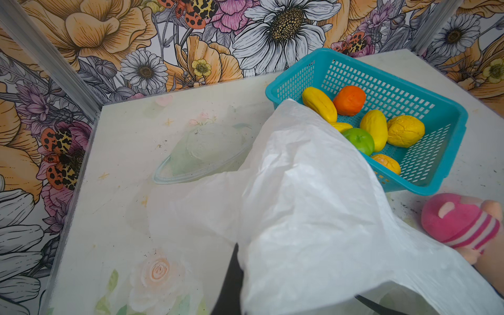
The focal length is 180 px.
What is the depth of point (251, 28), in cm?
52.0
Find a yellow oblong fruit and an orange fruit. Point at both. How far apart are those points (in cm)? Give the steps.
Yellow oblong fruit: at (373, 122), depth ~ 42.1 cm
Orange fruit: at (349, 101), depth ~ 45.2 cm
Difference across the image ~ 7.0 cm
Depth difference = 45.2 - 42.1 = 3.1 cm
Total distance = sqrt(difference across the image**2 + depth difference**2) = sqrt(7.0**2 + 3.1**2) = 7.7 cm
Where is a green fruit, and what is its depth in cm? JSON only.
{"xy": [357, 136], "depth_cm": 37.9}
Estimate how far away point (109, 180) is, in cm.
41.8
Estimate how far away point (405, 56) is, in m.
0.65
